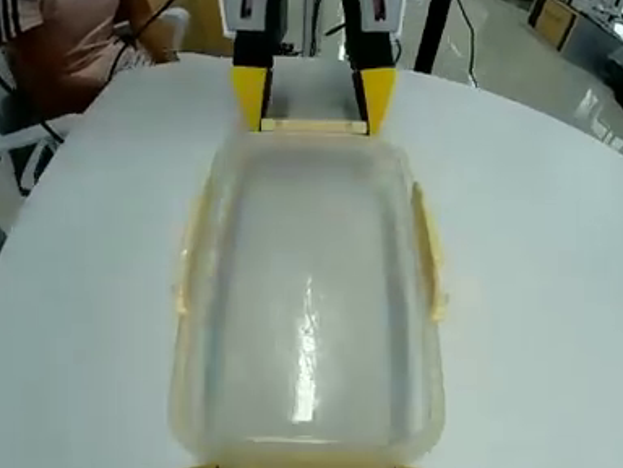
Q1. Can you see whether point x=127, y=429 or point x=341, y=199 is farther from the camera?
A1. point x=341, y=199

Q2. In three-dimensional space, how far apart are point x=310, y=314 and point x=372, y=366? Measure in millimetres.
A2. 40

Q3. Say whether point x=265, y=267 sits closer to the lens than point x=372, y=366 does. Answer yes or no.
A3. no

